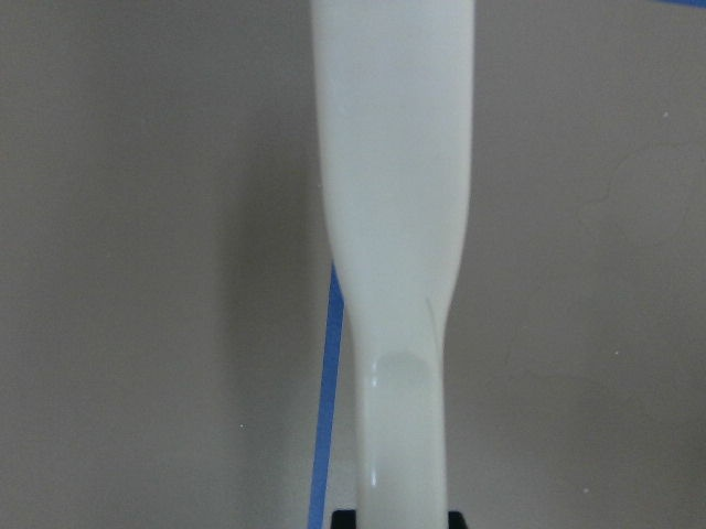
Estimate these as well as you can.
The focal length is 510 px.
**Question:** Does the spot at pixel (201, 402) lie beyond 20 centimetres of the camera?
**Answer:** Yes.

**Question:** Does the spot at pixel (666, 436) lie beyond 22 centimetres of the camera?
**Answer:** Yes.

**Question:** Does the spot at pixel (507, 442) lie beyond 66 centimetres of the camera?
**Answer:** No.

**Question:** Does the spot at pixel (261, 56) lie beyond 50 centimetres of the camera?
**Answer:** No.

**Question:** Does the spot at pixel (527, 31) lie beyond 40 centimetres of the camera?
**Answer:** No.

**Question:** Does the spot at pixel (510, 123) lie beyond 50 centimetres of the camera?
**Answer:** No.

